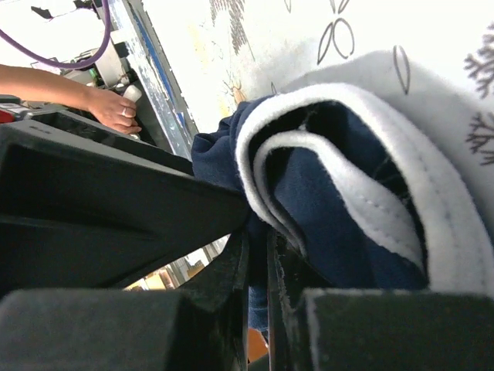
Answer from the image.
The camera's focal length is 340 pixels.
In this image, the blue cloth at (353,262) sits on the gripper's right.
